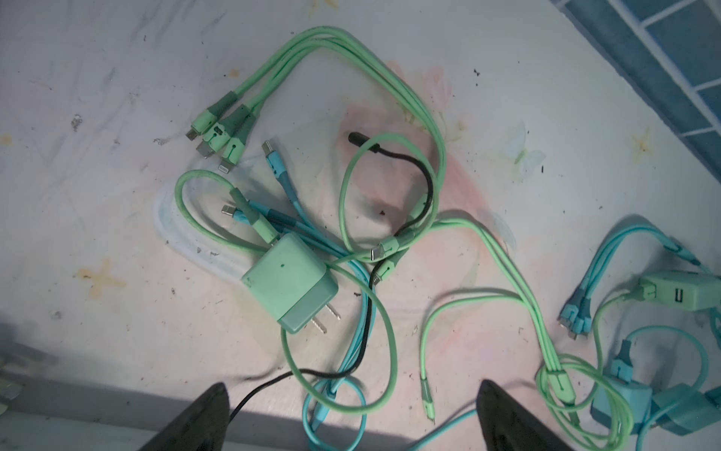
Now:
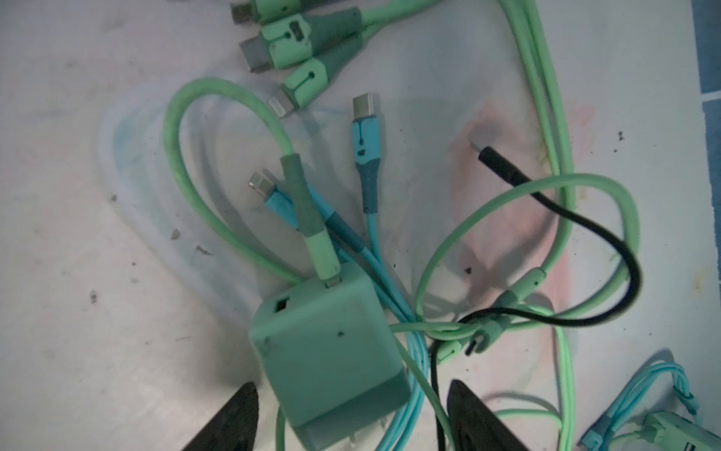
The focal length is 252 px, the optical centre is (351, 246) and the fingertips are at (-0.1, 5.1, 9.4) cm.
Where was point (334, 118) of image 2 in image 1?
[256, 160]
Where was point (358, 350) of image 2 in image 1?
[294, 271]
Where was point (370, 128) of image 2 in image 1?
[273, 157]
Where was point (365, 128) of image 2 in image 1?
[271, 158]
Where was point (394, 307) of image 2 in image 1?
[330, 250]
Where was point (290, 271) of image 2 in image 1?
[260, 249]
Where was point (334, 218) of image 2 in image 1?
[271, 212]
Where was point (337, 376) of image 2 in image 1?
[286, 287]
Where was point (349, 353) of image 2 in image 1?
[290, 274]
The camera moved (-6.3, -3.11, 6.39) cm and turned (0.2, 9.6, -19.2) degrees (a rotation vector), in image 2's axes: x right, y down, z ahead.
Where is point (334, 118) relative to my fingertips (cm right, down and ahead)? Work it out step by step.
In image 1: (256, 160)
Lens distortion: small
Corrected for the turn = (256, 160) rotated by (-0.2, -9.6, 19.2) degrees = (242, 119)
Disparity in x = 242 - 334 = -92 px
Pixels from centre = 242 - 351 = -109 px
Depth = (focal length · move right - pixels from centre · move ahead) / disparity = (252 · (-6.3) - (-109) · 6.39) / (-92) = (-1587.6 - (-696.51)) / (-92) = -891.09 / (-92) = 9.7 cm
Right of the camera ≈ -0.7 cm
Down from the camera ≈ -4.6 cm
From the fingertips = (right, down, depth) - fingertips = (-0.7, -4.6, 9.7) - (-0.1, 5.1, 9.4) = (-0.6, -9.7, 0.3) cm
Between the fingers? no
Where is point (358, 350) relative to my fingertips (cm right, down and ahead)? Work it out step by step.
In image 1: (294, 271)
Lens distortion: small
Corrected for the turn = (294, 271) rotated by (-0.2, -9.6, 19.2) degrees = (243, 245)
Disparity in x = 243 - 358 = -115 px
Pixels from centre = 243 - 351 = -108 px
Depth = (focal length · move right - pixels from centre · move ahead) / disparity = (252 · (-6.3) - (-108) · 6.39) / (-115) = (-1587.6 - (-690.12)) / (-115) = -897.48 / (-115) = 7.8 cm
Right of the camera ≈ 0.2 cm
Down from the camera ≈ 3.0 cm
From the fingertips = (right, down, depth) - fingertips = (0.2, 3.0, 7.8) - (-0.1, 5.1, 9.4) = (0.3, -2.1, -1.6) cm
Between the fingers? no
